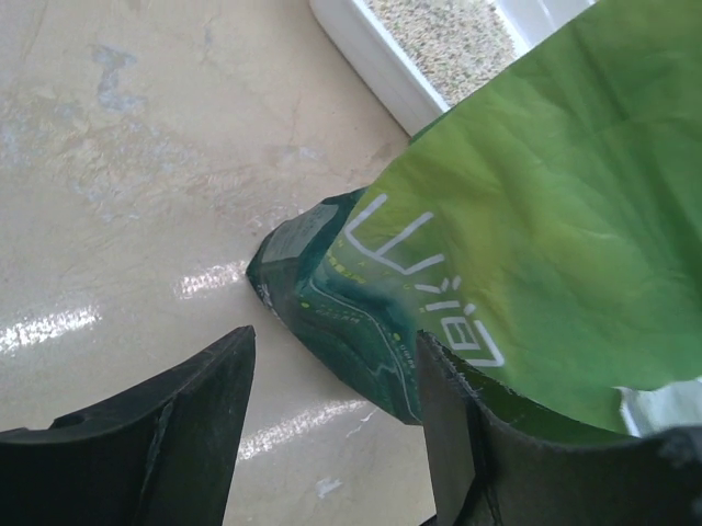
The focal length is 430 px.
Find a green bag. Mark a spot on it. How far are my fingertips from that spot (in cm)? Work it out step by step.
Where the fingertips would meet: pixel (334, 337), depth ≈ 14.8 cm
Green bag: pixel (530, 235), depth ≈ 14.3 cm
Ahead = object depth - fingertip depth = 14.3 - 14.8 = -0.5 cm
Right of the fingertips ≈ 6.6 cm
Down from the fingertips ≈ -3.5 cm
Distance = √(ahead² + right² + down²) = √((-0.5)² + 6.6² + (-3.5)²) = 7.5 cm
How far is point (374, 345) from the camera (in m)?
0.26
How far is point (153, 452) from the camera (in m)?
0.07
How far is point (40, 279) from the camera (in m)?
0.29
